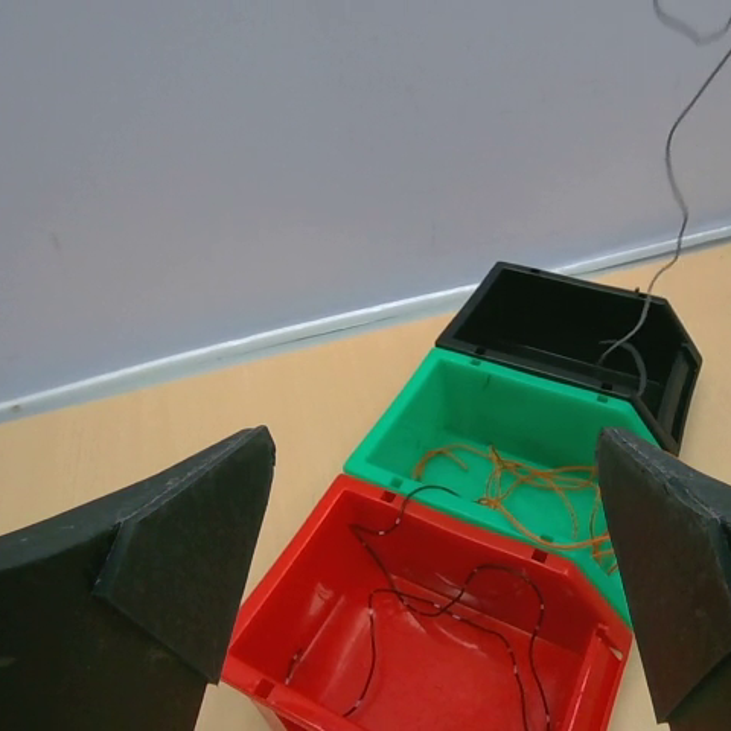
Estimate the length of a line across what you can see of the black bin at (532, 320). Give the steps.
True span ≈ 17.6 cm
Opposite edges: (479, 289), (694, 387)
Span in the image = √((694 − 479)² + (387 − 289)²) = 236 px
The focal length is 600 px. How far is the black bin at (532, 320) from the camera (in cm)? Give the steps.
Depth = focal length × true span / span in the image = 600 × 17.6 / 236 = 44.7 cm
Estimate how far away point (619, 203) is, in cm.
62.0
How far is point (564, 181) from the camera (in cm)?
57.8
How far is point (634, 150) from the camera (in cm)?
58.2
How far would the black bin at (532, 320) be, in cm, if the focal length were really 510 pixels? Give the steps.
Depth = focal length × true span / span in the image = 510 × 17.6 / 236 = 38.0 cm
